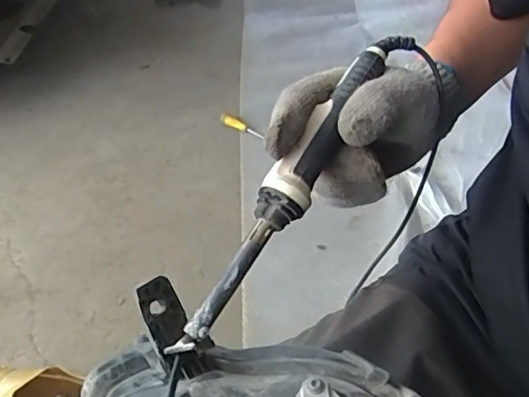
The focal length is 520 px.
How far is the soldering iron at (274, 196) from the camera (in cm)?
30.7
